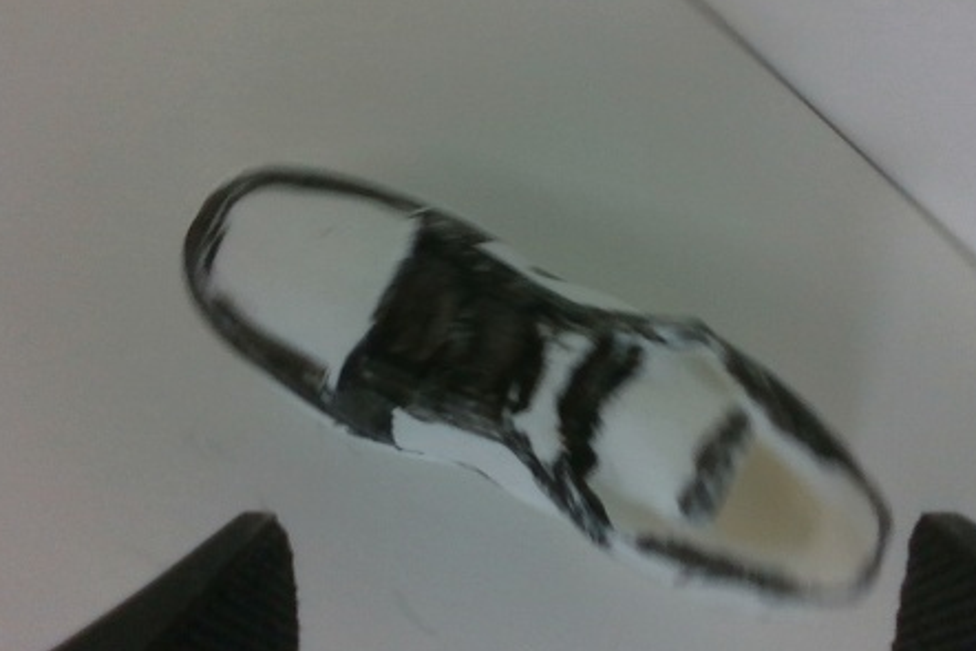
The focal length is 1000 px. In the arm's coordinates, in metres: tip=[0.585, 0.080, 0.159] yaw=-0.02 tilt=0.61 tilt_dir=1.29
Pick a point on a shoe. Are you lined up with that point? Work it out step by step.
Shoe: at (478, 363)
Where the gripper would land if it went straight down: (478, 576)
Offset right in the image ~ -0.007 m
Offset up in the image ~ 0.041 m
Image right, in the arm's axes = (cos(yaw), sin(yaw)) = (cos(-0.02), sin(-0.02)) = (1.000, -0.020)
Image up, in the arm's axes = (-sin(yaw), cos(yaw)) = (0.020, 1.000)
Move = offset right * image right + offset up * image up = -0.007 * (1.000, -0.020) + 0.041 * (0.020, 1.000) = (-0.006, 0.041) m
Goal = tip + move = (0.585, 0.080) + (-0.006, 0.041) = (0.579, 0.121) m
Distance to move = sqrt((-0.006)**2 + 0.041**2) = 0.041 m
Lined up (within 0.02 m)? 0.041 >= 0.02, so no
